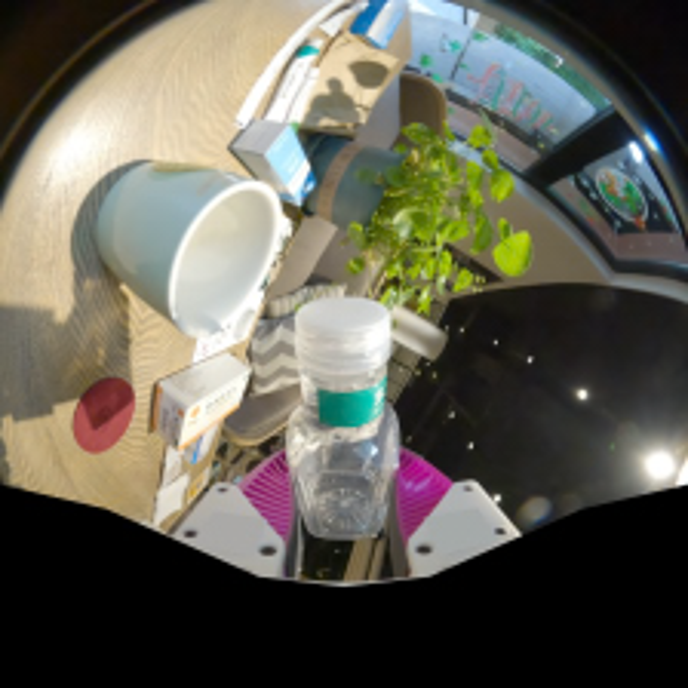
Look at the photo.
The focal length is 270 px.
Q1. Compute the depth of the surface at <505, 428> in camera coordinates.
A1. 2.86 m

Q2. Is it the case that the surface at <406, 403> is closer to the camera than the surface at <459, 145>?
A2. Nope

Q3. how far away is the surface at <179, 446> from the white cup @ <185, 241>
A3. 0.27 m

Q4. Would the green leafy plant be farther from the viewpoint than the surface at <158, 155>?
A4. Yep

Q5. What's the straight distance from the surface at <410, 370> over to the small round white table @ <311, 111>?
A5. Small round white table not visible

